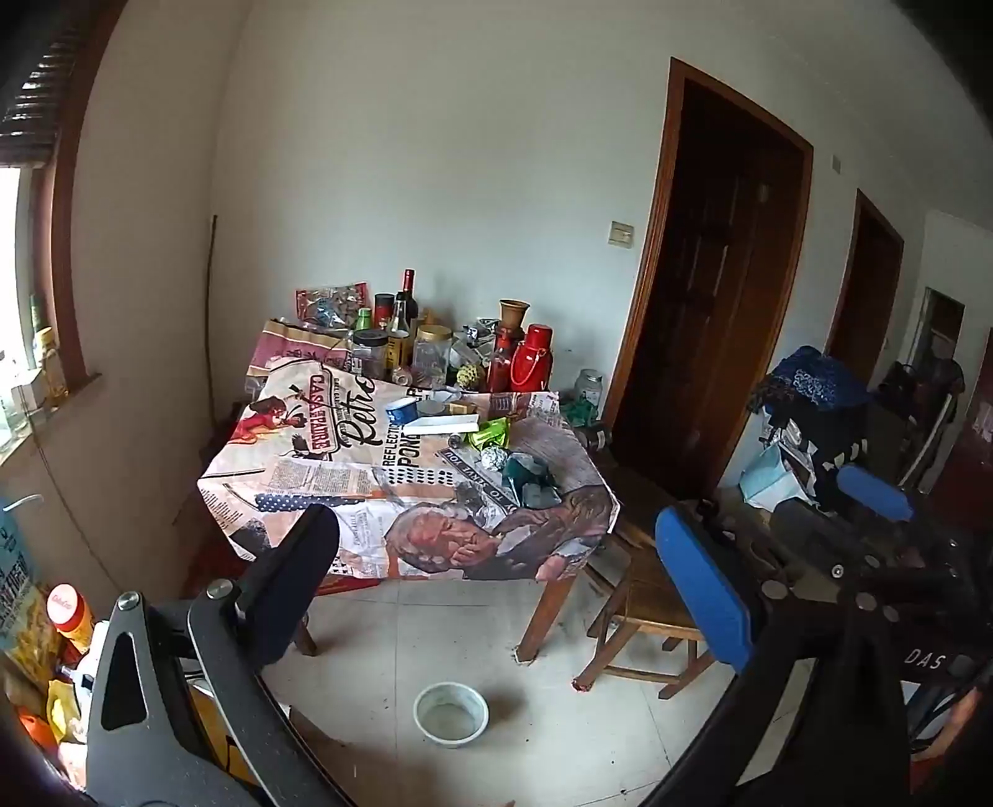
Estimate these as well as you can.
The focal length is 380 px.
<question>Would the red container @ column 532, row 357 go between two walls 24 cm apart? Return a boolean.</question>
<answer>True</answer>
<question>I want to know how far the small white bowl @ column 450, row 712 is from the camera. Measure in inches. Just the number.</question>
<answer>31.3</answer>
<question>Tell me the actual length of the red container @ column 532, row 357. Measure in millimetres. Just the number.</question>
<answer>171</answer>
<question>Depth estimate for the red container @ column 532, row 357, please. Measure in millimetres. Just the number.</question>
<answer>966</answer>
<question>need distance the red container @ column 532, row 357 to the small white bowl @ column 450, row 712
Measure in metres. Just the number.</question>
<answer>1.018</answer>
